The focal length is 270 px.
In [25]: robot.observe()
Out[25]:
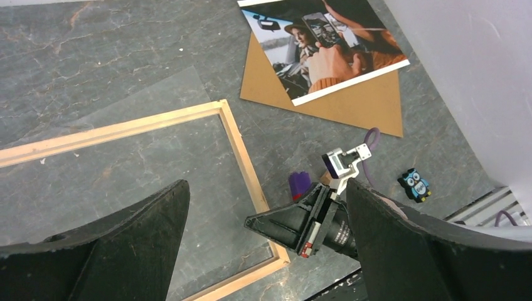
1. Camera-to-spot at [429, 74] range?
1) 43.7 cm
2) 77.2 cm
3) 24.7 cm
2)
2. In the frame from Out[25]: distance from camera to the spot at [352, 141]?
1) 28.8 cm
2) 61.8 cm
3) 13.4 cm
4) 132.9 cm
2)
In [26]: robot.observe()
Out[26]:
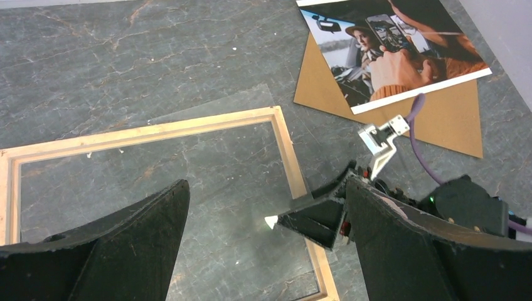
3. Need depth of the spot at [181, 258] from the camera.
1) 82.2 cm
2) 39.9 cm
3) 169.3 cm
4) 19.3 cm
2)
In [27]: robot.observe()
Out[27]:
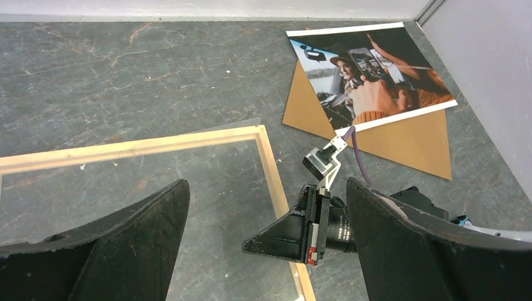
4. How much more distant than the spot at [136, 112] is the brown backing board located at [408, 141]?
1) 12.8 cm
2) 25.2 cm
1)
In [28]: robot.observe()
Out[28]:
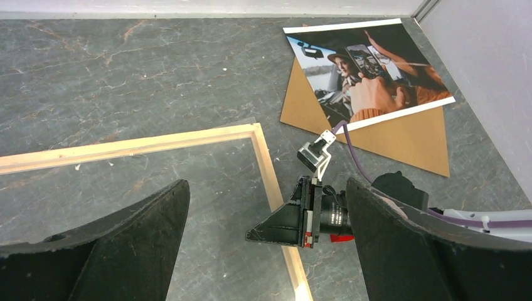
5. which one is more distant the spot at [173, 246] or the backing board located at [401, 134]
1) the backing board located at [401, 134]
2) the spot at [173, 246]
1)
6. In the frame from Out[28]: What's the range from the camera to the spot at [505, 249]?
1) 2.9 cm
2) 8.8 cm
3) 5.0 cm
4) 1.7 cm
3)
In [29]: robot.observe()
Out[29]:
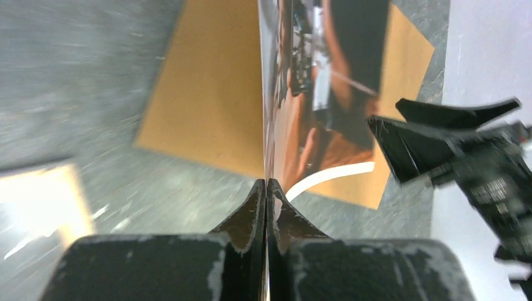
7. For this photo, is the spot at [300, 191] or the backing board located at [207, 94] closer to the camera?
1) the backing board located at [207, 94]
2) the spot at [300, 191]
1)
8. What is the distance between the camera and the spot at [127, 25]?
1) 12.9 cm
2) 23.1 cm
2)
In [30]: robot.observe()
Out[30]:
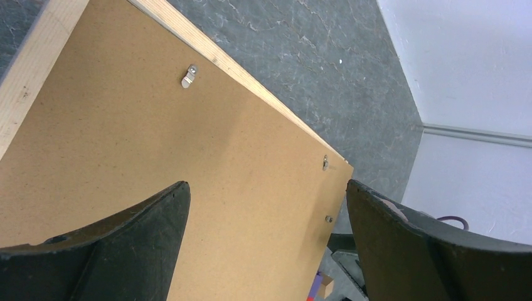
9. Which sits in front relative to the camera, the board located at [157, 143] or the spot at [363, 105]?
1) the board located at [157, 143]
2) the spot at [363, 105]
1)
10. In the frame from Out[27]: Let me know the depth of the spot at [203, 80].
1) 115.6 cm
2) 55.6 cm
2)
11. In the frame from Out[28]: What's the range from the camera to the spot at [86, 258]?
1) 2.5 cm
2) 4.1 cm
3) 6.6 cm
3)
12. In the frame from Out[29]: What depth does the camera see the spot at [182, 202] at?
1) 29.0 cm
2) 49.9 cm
1)
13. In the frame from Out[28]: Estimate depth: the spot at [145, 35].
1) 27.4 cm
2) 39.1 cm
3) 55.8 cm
3)
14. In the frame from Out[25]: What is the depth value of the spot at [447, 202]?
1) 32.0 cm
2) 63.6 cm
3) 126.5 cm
2)
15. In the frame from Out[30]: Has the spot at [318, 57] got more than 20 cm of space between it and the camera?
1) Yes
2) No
1)
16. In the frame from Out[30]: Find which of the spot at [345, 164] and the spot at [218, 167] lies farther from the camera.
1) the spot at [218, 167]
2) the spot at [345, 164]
2)
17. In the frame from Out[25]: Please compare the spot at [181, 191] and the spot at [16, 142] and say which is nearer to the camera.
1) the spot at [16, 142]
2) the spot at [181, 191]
2)
